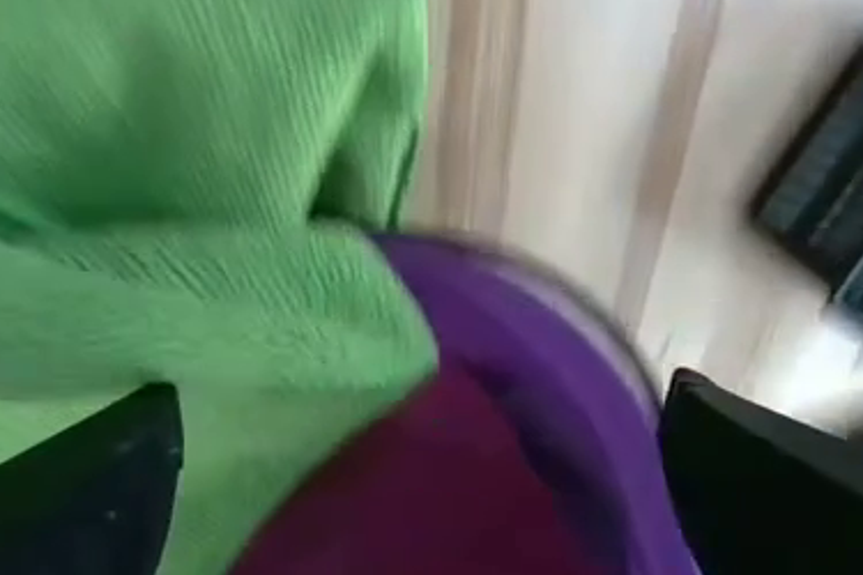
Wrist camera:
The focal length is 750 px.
Could you estimate how far the magenta cloth at [415, 541] is from the fingertips of the gripper in centimeters? Tell me briefly.
Right now, the magenta cloth at [415, 541] is 7 cm from the gripper tips.
